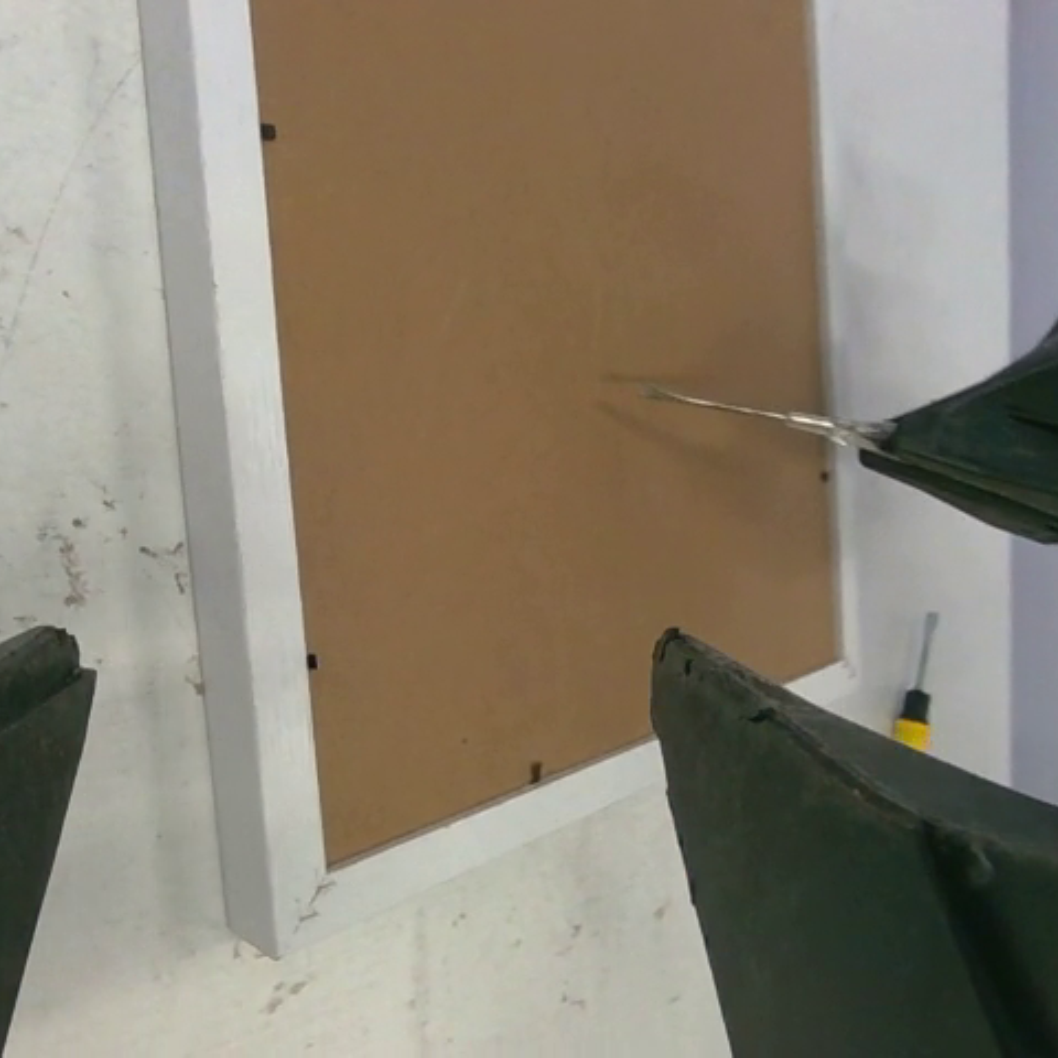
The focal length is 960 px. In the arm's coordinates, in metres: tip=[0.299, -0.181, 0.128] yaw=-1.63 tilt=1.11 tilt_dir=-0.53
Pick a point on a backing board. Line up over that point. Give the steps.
Backing board: at (541, 159)
Spot straight below the gripper: (64, 620)
Error right in the image ≈ 0.149 m
Error up in the image ≈ 0.151 m
Image right, in the arm's axes = (cos(yaw), sin(yaw)) = (cos(-1.63), sin(-1.63)) = (-0.059, -0.998)
Image up, in the arm's axes = (-sin(yaw), cos(yaw)) = (0.998, -0.059)
Move = error right · image right + error up · image up = 0.149 · (-0.059, -0.998) + 0.151 · (0.998, -0.059) = (0.142, -0.158) m
Goal = tip + move = (0.299, -0.181) + (0.142, -0.158) = (0.441, -0.339) m
Distance to move = √(0.142² + (-0.158)²) = 0.212 m
Lined up before the move (within 0.02 m)? 0.212 ≥ 0.02, so no
